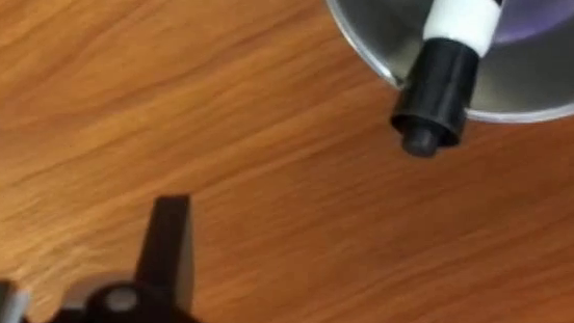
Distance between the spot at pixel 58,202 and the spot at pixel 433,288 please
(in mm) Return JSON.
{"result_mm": 157}

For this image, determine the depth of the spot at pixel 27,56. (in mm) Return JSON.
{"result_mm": 301}

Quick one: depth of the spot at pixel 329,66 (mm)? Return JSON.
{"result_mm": 278}

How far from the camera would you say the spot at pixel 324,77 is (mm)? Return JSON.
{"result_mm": 279}

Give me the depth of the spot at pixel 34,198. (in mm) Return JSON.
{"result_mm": 321}

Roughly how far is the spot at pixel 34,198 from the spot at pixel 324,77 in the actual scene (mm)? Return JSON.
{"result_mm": 136}

